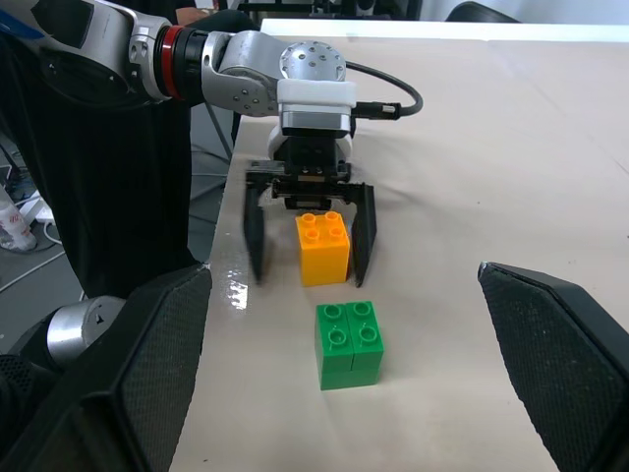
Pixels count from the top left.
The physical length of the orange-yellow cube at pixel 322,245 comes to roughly 4.7 centimetres.
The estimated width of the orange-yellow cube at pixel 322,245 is 3.2 centimetres.
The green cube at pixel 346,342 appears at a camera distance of 19.2 centimetres.
